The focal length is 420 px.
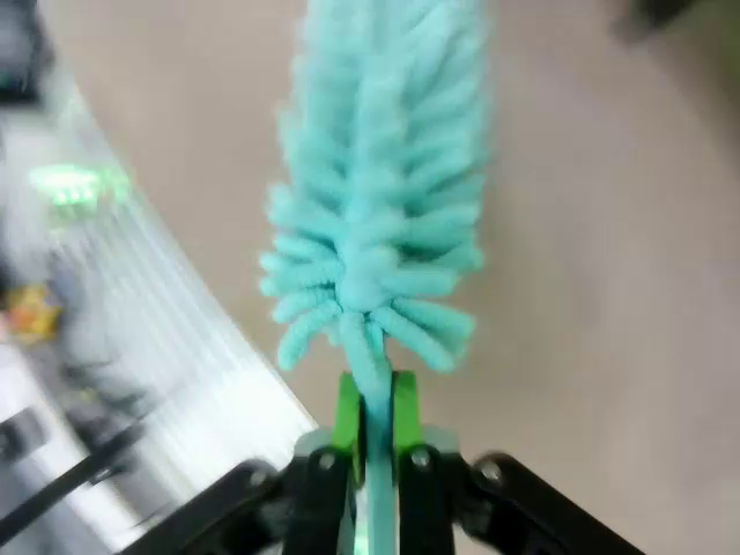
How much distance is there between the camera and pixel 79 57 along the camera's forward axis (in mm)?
346

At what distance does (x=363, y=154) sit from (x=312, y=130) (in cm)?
1.9

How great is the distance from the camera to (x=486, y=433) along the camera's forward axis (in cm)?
32.3

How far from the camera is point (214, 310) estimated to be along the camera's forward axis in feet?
1.75

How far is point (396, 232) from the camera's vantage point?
11.3 centimetres

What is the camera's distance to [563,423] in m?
0.30

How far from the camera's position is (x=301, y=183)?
120 millimetres

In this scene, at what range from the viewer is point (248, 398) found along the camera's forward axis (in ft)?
1.81

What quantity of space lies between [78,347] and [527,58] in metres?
0.80

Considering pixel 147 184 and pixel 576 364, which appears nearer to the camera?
pixel 576 364

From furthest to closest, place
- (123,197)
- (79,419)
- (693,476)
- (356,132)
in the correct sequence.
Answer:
1. (79,419)
2. (123,197)
3. (693,476)
4. (356,132)

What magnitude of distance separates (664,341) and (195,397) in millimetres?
598

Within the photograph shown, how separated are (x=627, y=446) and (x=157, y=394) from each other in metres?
0.65

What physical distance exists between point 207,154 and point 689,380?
0.46m

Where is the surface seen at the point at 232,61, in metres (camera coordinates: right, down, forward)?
(-0.117, -0.192, 0.309)

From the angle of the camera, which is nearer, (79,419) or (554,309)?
(554,309)

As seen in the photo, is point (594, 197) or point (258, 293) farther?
point (258, 293)

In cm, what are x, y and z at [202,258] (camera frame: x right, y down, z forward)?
(-15.0, -2.5, 35.5)

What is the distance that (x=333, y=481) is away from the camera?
0.293ft

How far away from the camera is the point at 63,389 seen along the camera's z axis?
61.4 centimetres

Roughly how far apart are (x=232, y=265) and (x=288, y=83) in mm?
160

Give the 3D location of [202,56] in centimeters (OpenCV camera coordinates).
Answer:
(-15.0, -20.7, 31.4)

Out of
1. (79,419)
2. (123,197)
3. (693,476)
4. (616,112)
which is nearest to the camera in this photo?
(616,112)
